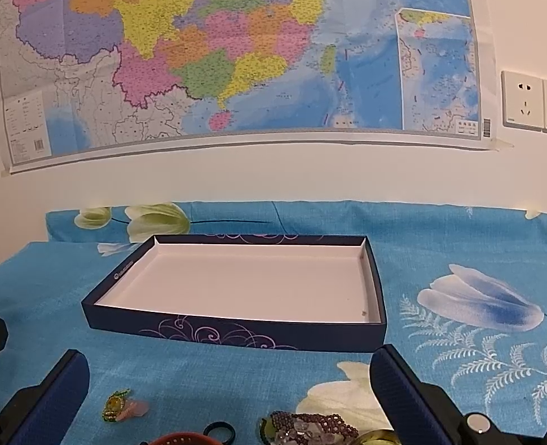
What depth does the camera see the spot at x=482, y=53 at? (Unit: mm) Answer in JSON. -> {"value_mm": 421}
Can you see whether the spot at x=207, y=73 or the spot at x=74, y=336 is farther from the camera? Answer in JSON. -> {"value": "spot at x=207, y=73"}
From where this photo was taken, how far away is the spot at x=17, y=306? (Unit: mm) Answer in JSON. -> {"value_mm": 346}
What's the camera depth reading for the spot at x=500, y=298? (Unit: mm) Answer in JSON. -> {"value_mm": 330}
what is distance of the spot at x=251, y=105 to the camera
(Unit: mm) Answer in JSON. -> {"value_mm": 506}
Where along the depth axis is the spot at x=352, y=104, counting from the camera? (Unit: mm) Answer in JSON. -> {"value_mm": 485}
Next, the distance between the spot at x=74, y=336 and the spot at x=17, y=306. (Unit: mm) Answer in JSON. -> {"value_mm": 129}
